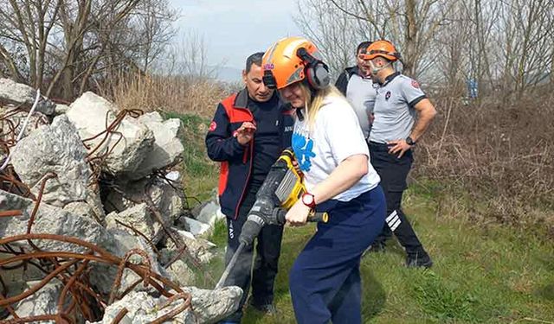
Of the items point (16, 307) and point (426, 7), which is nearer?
point (16, 307)

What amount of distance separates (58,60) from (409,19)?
9.45 metres

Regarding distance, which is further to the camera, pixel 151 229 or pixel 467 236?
pixel 467 236

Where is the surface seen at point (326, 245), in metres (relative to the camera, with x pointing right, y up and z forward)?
(0.26, -0.44, 2.95)

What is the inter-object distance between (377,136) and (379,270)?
115 centimetres

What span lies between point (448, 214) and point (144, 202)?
361 cm

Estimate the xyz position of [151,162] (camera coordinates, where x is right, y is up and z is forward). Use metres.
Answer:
(-1.07, 0.00, 4.84)

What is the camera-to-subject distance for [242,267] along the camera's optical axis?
12.2 feet

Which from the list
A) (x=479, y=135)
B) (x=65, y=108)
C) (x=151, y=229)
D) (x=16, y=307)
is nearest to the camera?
(x=16, y=307)

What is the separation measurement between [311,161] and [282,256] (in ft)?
8.36

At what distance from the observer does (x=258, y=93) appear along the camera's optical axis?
363 cm

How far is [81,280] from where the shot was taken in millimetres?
2779

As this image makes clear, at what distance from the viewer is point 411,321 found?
4.05m

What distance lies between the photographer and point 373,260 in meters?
5.09

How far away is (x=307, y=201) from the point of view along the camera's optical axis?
259cm

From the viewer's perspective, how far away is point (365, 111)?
517 cm

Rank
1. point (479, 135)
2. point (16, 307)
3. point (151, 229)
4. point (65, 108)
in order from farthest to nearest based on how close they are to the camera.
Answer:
point (479, 135)
point (65, 108)
point (151, 229)
point (16, 307)

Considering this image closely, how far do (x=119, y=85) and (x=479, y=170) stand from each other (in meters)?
9.47

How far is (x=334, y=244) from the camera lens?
2945 mm

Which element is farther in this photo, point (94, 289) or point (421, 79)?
point (421, 79)

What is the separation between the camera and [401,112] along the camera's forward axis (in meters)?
4.84

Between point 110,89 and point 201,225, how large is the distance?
31.9 feet

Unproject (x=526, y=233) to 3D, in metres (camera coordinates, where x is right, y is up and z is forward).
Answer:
(2.58, -0.74, 5.87)
